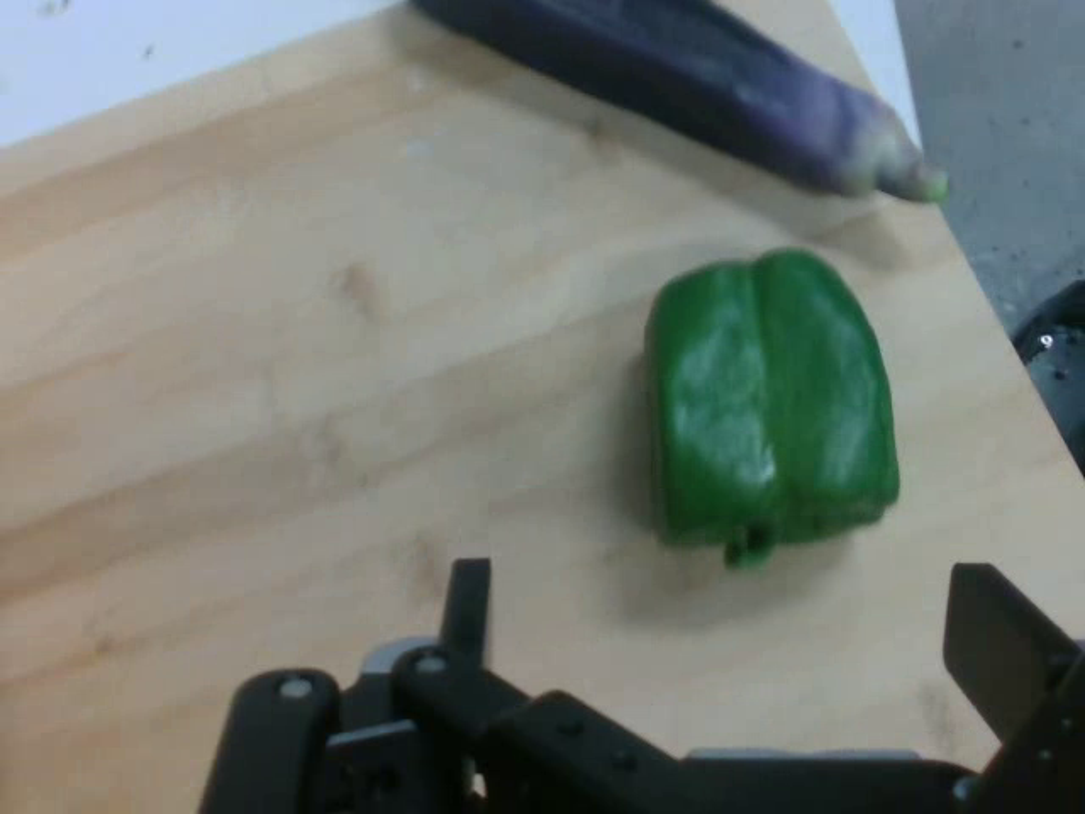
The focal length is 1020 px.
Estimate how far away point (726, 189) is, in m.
0.342
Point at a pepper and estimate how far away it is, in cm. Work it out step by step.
Pixel: (773, 401)
Endpoints: (753, 261), (782, 543)
Size in pixels = √((782 - 753)² + (543 - 261)²) = 283 px
Actual size ≈ 7.8 cm
Depth = focal length × actual size / size in pixels = 1020 × 7.8 / 283 = 28.1 cm
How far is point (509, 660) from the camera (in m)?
0.309
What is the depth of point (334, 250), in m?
0.347
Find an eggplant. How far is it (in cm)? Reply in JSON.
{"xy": [678, 75], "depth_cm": 32.6}
